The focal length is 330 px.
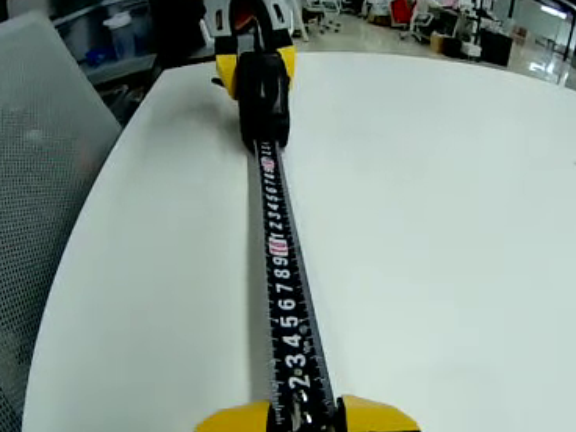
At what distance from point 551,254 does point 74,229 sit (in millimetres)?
385

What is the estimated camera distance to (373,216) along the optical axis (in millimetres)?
232

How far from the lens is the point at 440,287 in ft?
0.600

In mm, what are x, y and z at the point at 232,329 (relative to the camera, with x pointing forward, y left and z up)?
(167, 30, -60)

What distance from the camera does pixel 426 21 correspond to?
12.317 ft

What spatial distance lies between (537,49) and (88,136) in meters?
6.435

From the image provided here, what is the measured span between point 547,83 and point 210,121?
0.901m

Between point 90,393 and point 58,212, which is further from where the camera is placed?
point 58,212

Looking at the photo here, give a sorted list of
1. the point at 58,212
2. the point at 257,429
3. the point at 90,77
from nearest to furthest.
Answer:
the point at 257,429 < the point at 58,212 < the point at 90,77

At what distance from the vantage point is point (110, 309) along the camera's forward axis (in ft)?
0.577

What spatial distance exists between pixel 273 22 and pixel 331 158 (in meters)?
0.166

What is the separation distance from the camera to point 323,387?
0.113m

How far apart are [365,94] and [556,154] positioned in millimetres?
277

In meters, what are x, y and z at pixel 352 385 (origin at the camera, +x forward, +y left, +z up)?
(0.141, -0.030, -0.081)

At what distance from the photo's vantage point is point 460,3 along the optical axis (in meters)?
3.588

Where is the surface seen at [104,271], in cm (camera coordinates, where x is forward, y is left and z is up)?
(19.8, 12.6, -3.5)

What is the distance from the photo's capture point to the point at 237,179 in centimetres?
27.2

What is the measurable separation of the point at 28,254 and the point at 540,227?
422 millimetres

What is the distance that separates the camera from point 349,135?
0.329 meters

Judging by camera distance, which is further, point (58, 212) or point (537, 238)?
point (58, 212)

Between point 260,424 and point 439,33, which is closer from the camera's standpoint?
point 260,424

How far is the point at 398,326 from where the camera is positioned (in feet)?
0.539

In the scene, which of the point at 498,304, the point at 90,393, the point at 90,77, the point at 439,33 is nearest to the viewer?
the point at 90,393
